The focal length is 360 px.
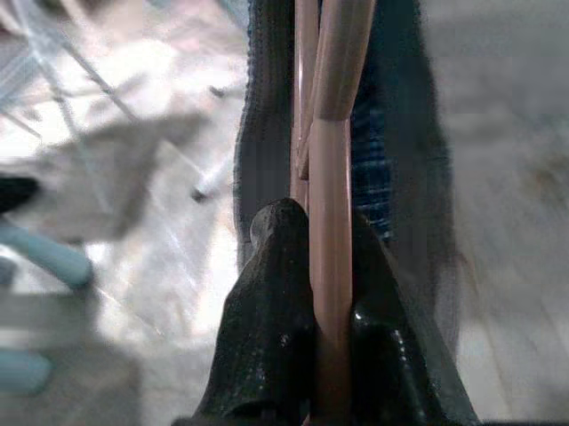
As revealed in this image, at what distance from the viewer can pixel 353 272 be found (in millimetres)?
64

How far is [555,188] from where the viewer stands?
864 mm

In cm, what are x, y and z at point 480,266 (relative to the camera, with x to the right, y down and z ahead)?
(43.0, 12.5, 79.2)

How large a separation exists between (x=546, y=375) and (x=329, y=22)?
0.82 meters

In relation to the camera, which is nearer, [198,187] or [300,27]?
[300,27]

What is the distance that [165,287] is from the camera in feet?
2.90

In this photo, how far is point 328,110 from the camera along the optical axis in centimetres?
6.1

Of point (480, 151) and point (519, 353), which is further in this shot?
point (480, 151)

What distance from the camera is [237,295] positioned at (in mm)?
62

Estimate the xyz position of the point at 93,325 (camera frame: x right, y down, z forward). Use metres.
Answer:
(-0.461, 0.278, 0.868)

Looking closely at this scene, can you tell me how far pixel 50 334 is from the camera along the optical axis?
878 mm

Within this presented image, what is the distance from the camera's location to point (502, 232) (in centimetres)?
83.1

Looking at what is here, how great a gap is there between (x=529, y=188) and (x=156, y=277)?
3.096 feet

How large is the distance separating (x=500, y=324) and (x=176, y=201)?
0.84 m

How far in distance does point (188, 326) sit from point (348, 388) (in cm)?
83.2

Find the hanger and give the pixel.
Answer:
(330,161)

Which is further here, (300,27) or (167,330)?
(167,330)

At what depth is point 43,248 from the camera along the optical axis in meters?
0.84
